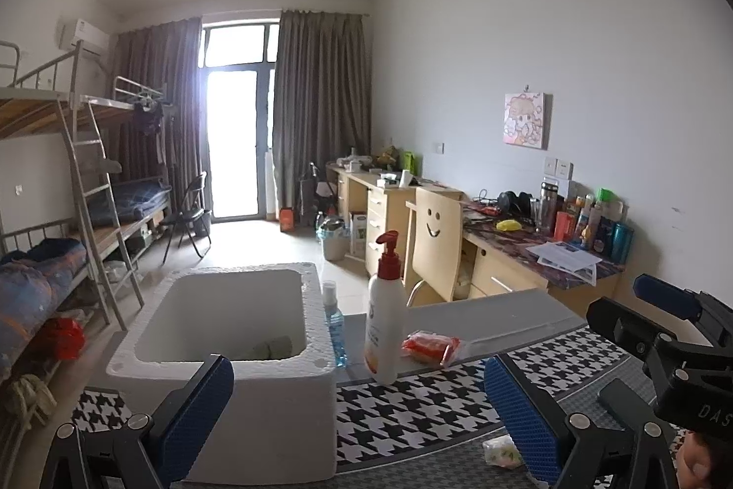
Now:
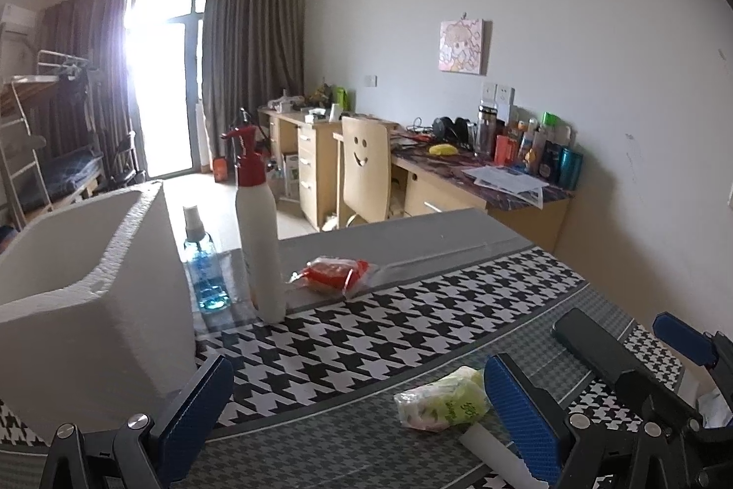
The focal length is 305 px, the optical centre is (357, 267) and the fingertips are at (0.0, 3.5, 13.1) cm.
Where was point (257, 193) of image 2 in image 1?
[394, 285]
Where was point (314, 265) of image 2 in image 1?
[416, 339]
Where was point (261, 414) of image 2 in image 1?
[381, 454]
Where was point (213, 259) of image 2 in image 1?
[340, 329]
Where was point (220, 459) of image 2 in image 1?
[349, 488]
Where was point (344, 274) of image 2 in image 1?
[442, 348]
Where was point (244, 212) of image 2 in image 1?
[382, 299]
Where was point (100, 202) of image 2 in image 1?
[251, 272]
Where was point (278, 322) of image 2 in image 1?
[390, 384]
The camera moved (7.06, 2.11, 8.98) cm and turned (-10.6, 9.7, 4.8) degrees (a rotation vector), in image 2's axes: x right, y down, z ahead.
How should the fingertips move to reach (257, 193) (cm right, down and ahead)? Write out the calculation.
Same point in image 1: (394, 285)
Lens distortion: too large to triangulate
Estimated depth: about 25.0 cm
Right of the camera: about -8.8 cm
Down from the camera: about -6.5 cm
From the fingertips = (right, down, depth) - fingertips = (-8.8, -6.5, 25.0) - (0.0, 3.5, 13.1) = (-8.8, -10.0, 11.9) cm
If I closed now, would that point be between the fingertips? no
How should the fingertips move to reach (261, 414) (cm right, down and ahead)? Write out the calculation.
Same point in image 1: (381, 454)
Lens distortion: too large to triangulate
Estimated depth: about 22.4 cm
Right of the camera: about -8.1 cm
Down from the camera: about 12.2 cm
From the fingertips = (right, down, depth) - fingertips = (-8.1, 12.2, 22.4) - (0.0, 3.5, 13.1) = (-8.1, 8.7, 9.3) cm
If I closed now, would that point be between the fingertips? no
